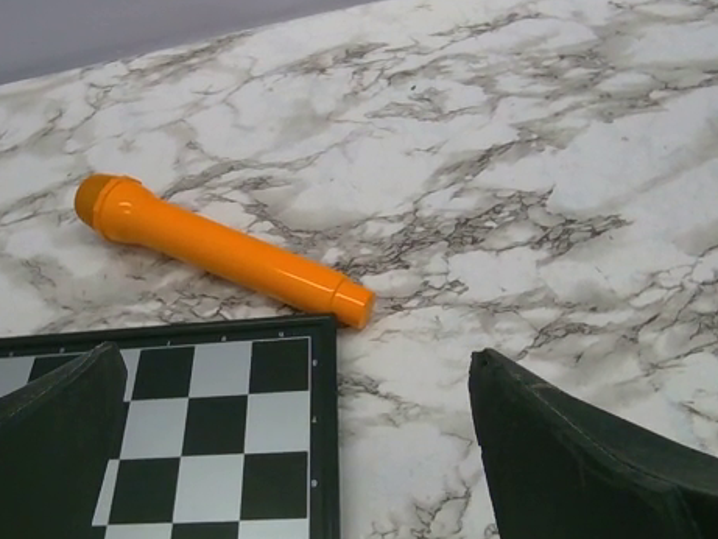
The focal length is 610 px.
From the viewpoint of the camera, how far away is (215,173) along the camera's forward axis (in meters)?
0.490

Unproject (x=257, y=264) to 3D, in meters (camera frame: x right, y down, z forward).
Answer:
(-0.066, -0.003, 0.392)

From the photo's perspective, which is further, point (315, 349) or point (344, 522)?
point (315, 349)

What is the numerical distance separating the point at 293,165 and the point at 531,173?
0.181m

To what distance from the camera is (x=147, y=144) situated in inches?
20.46

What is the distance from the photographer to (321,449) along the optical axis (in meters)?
0.323

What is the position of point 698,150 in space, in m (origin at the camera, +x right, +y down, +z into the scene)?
(0.244, -0.085, 0.454)

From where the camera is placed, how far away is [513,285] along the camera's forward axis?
39.9 cm

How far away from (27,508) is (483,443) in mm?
93

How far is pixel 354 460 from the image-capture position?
339 millimetres

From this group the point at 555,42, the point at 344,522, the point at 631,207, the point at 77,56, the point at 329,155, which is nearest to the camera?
the point at 344,522

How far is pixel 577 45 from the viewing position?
54.0 cm

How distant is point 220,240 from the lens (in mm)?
404

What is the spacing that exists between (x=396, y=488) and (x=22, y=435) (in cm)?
26.1

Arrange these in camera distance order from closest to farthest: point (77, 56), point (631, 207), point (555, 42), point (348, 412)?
1. point (348, 412)
2. point (631, 207)
3. point (555, 42)
4. point (77, 56)

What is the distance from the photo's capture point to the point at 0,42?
1.900 feet

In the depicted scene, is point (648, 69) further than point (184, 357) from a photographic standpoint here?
Yes

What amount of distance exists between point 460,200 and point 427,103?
0.111 meters

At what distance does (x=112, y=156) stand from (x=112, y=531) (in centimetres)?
32.5

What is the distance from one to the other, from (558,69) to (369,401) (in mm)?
335

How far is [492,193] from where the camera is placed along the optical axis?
17.61 inches

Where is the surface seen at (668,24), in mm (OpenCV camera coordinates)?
(267, -212, 546)

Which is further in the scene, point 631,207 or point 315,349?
point 631,207
